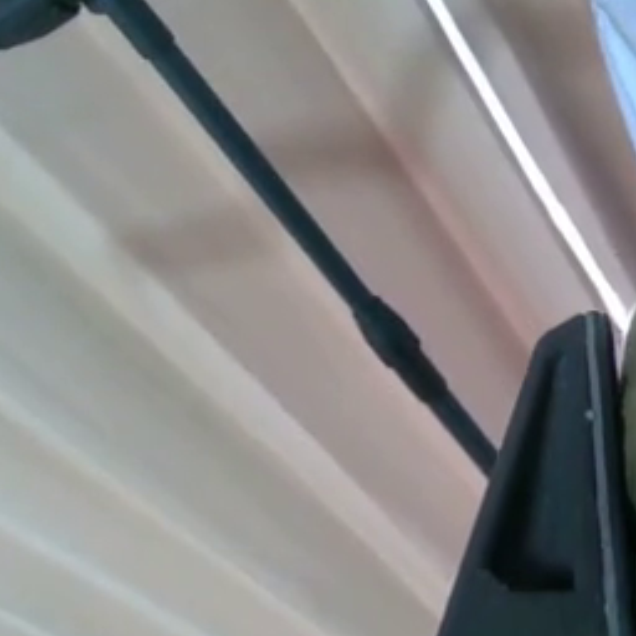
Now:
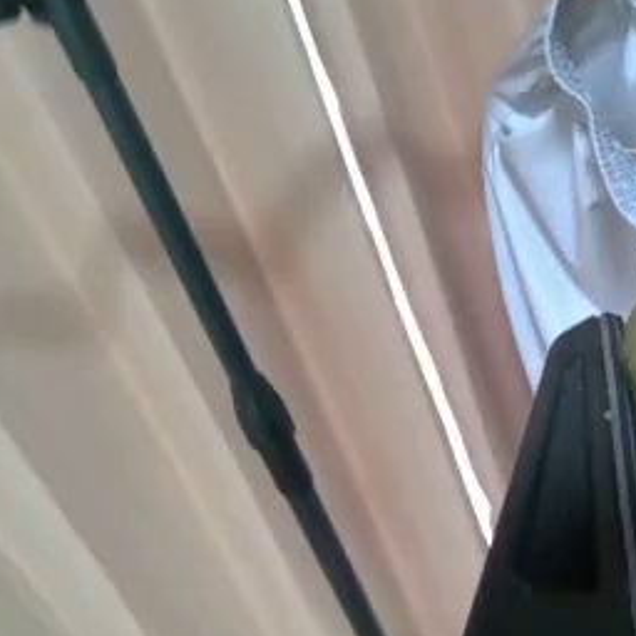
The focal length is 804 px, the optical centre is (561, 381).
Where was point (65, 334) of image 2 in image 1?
[242, 249]
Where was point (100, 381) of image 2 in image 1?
[281, 285]
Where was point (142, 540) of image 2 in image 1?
[348, 414]
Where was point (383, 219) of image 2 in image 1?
[502, 94]
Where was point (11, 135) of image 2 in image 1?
[149, 79]
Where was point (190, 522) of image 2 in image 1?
[384, 397]
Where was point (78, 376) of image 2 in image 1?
[262, 283]
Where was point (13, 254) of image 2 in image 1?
[182, 186]
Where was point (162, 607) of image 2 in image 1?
[377, 466]
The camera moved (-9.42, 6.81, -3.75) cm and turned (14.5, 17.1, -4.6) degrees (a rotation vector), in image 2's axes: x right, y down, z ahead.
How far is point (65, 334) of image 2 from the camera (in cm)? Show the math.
Match in image 1: (242, 249)
Lens distortion: small
With the camera's turn undone = (242, 249) rotated by (-14.5, -17.1, 4.6) degrees = (-70, 409)
Disparity in x = -70 - 65 = -135 px
Pixels from centre = -70 - 561 = -631 px
Depth = (focal length · move right - pixels from centre · move ahead) / disparity = (804 · (-9.42) - (-631) · (-3.75)) / (-135) = (-7573.68 - 2366.25) / (-135) = -9939.93 / (-135) = 73.6 cm
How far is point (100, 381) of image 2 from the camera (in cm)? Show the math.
Match in image 1: (281, 285)
Lens distortion: small
With the camera's turn undone = (281, 285) rotated by (-14.5, -17.1, 4.6) degrees = (-27, 455)
Disparity in x = -27 - 100 = -127 px
Pixels from centre = -27 - 561 = -588 px
Depth = (focal length · move right - pixels from centre · move ahead) / disparity = (804 · (-9.42) - (-588) · (-3.75)) / (-127) = (-7573.68 - 2205) / (-127) = -9778.68 / (-127) = 77.0 cm
